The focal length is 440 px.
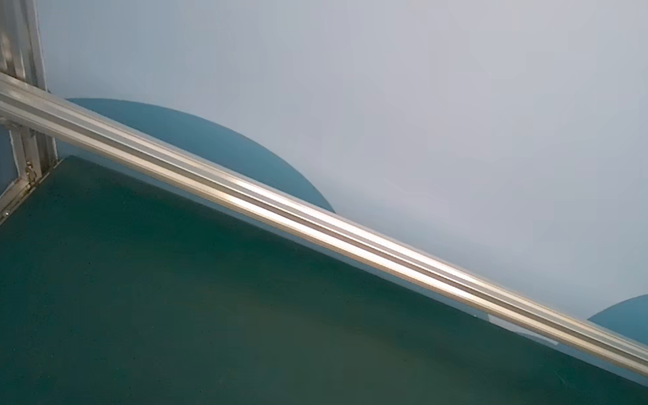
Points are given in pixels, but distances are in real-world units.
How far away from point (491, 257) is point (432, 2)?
0.302 metres

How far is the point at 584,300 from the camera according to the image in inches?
23.01

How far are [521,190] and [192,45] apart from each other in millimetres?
385

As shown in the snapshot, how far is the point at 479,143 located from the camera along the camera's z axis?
491mm

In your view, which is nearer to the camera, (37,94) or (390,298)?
(37,94)

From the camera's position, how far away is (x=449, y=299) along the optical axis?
622 millimetres

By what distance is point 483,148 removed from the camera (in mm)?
492

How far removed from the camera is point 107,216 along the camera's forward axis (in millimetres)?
539

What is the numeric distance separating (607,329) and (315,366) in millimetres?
441

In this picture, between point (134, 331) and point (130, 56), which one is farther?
point (130, 56)

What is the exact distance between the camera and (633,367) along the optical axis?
1.910ft

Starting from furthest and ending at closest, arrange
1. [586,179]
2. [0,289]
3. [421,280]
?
[421,280]
[586,179]
[0,289]

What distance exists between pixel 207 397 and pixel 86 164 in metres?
0.322

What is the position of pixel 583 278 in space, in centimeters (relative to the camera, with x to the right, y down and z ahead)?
(35.0, 9.6, 56.4)

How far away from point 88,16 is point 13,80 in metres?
0.106

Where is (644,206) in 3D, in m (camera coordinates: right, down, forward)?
(0.370, 0.005, 0.491)

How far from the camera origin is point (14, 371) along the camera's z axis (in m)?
0.391

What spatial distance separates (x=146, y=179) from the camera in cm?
59.8

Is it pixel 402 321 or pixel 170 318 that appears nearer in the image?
pixel 170 318

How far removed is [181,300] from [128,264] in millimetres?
70

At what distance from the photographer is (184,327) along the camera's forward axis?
46.9 cm

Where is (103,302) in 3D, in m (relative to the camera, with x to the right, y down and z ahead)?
(-0.224, 0.099, 0.462)

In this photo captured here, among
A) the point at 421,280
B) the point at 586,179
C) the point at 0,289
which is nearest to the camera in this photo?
the point at 0,289
